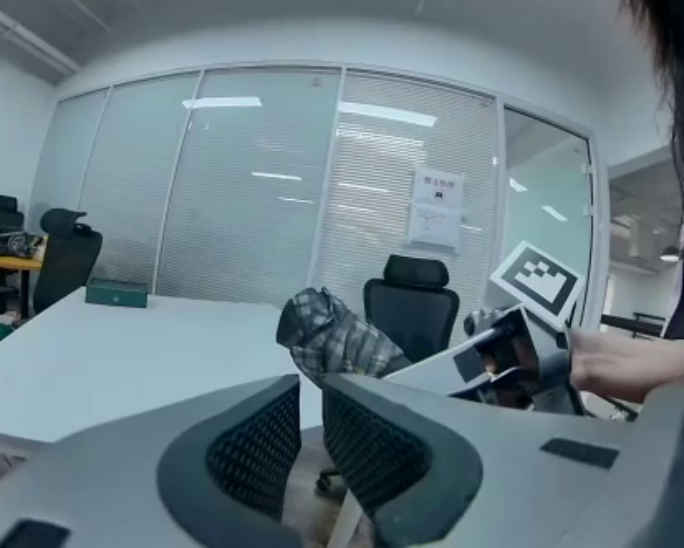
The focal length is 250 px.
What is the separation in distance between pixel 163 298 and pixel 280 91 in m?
1.46

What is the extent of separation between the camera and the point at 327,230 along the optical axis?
143.1 cm

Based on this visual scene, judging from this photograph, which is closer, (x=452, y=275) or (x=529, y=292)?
(x=529, y=292)

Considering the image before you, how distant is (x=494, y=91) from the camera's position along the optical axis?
1.37m

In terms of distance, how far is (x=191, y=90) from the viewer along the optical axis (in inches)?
53.65

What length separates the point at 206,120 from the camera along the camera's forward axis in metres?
1.38

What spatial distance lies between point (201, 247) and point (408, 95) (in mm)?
1670

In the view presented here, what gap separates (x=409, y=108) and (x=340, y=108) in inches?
17.48

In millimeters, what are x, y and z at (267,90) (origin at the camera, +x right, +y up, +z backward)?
(-471, 1239, -1377)

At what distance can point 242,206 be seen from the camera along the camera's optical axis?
4.657 ft

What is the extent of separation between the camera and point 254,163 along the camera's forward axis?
140.5cm

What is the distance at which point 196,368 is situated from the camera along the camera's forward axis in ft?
1.73

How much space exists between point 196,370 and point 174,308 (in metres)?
0.51

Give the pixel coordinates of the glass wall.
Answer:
(434, 206)

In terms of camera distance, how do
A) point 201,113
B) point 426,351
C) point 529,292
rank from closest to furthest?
point 529,292
point 426,351
point 201,113

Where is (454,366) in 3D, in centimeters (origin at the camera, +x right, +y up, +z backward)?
(6.4, -5.3, -13.5)

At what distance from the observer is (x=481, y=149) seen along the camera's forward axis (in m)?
1.41

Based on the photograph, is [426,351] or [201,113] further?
[201,113]
